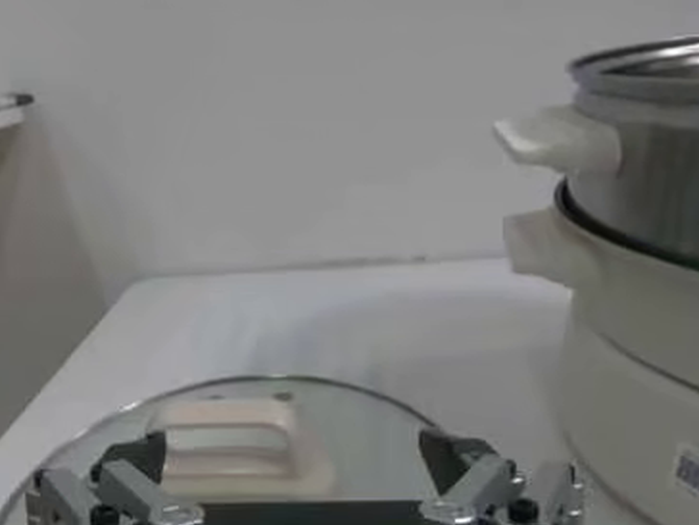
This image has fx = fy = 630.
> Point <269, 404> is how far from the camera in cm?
33.3
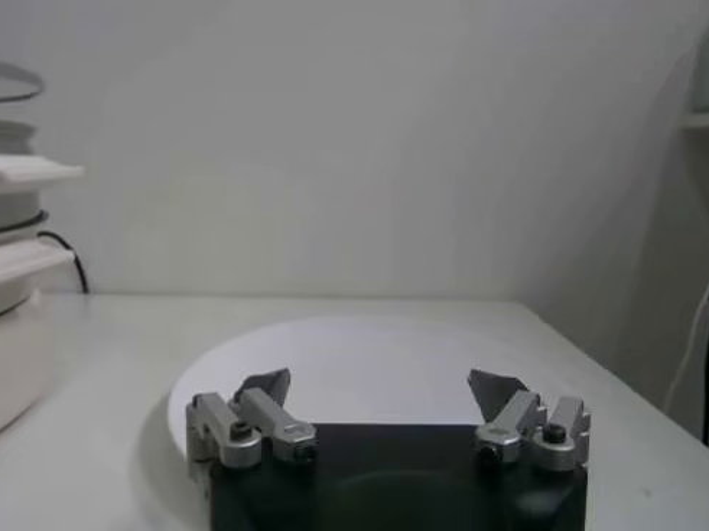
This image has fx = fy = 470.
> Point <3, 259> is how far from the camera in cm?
30.0
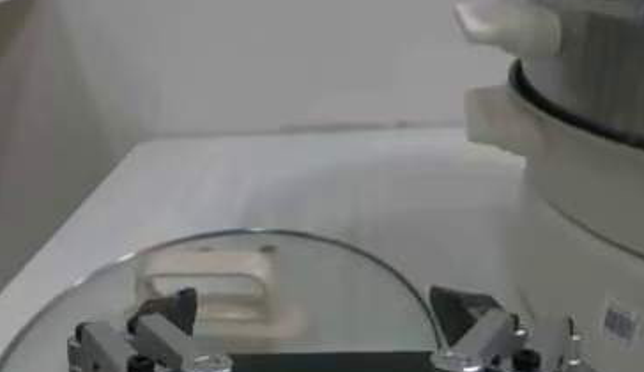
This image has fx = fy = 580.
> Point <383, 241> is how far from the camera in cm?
48.5
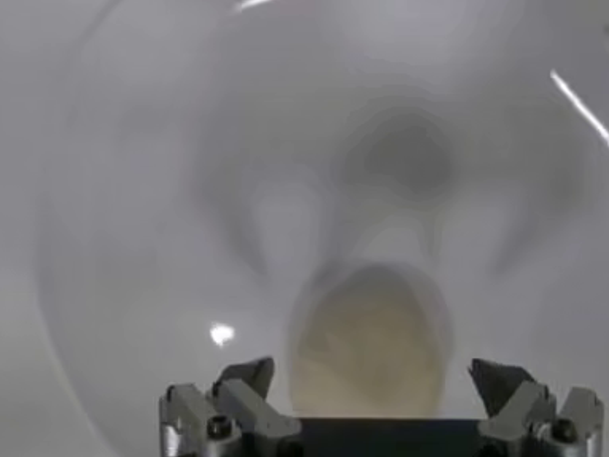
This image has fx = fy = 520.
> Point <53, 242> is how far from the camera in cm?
27.6
